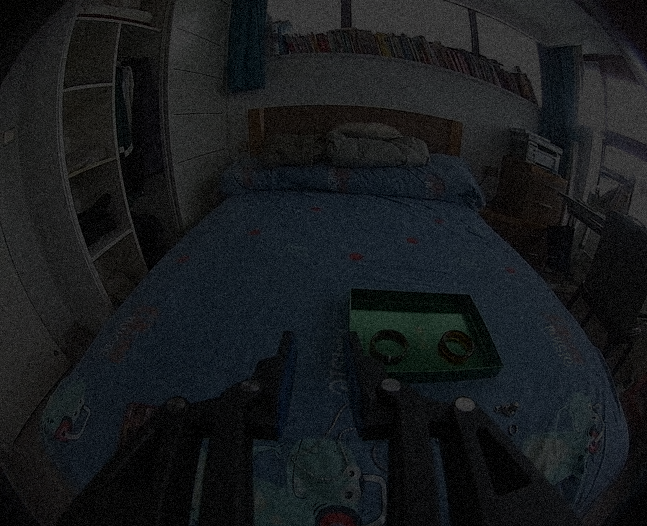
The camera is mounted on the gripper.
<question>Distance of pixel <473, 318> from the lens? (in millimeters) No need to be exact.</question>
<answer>Approx. 485 millimetres.</answer>
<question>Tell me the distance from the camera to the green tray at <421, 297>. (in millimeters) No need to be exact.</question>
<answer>Approx. 538 millimetres.</answer>
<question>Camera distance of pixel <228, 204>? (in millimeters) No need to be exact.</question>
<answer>Approx. 1171 millimetres.</answer>
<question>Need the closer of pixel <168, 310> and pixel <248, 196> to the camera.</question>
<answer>Pixel <168, 310>.</answer>
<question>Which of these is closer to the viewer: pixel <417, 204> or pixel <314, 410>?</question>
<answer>Pixel <314, 410>.</answer>
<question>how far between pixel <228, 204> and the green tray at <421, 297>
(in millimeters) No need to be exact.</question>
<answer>Approx. 1027 millimetres.</answer>
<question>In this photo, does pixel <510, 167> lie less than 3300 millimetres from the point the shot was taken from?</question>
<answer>Yes.</answer>
